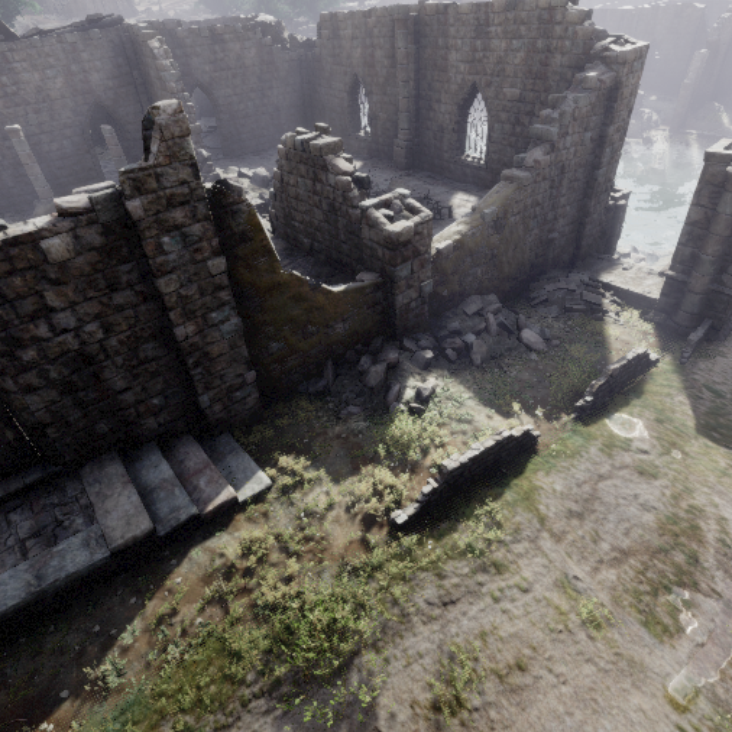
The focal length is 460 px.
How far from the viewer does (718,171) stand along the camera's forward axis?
1252cm

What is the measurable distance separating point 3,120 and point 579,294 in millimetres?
25910

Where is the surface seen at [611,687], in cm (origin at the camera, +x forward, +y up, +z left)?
(678, -454, -348)

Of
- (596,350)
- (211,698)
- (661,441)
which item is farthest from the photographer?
(596,350)

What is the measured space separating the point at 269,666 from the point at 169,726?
1.42 metres

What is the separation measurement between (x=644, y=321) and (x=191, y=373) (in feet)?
48.2

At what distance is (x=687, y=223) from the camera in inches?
540

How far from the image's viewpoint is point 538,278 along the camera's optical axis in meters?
17.2

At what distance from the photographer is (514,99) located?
17476 millimetres

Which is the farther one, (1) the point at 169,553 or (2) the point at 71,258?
(1) the point at 169,553

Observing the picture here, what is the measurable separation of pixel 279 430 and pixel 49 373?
480 centimetres

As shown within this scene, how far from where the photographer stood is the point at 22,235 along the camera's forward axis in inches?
280

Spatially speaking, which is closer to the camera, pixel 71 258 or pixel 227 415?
pixel 71 258

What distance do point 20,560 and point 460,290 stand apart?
12.5m

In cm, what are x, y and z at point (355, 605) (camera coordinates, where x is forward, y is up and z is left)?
(784, -390, 17)

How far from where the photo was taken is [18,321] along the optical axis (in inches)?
303

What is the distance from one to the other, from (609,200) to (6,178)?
26.9m

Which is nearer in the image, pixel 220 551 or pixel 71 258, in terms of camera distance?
pixel 71 258

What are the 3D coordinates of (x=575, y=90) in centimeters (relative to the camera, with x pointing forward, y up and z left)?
(1429, 889, -674)

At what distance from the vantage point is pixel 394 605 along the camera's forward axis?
7.79 m

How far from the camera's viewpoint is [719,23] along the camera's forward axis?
114 ft

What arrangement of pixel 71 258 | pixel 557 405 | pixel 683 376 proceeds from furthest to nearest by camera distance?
pixel 683 376
pixel 557 405
pixel 71 258

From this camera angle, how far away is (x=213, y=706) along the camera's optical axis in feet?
22.3
